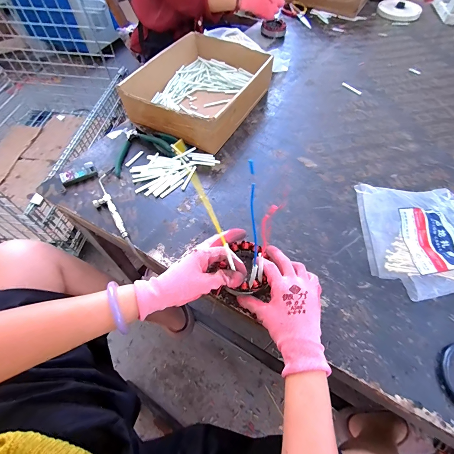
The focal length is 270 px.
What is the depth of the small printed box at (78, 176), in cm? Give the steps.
Endpoints: (60, 181), (96, 167)
Real span ≈ 7.6 cm
Span in pixels = sqrt((96 - 60)^2 + (181 - 167)^2) = 39 px
Distance = focal length * real span / span in pixels = 270 * 7.6 / 39 = 52.6 cm
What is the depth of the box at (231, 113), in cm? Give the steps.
Endpoints: (135, 70), (249, 114)
Real span ≈ 29.9 cm
Span in pixels = sqrt((249 - 135)^2 + (114 - 70)^2) = 122 px
Distance = focal length * real span / span in pixels = 270 * 29.9 / 122 = 66.2 cm
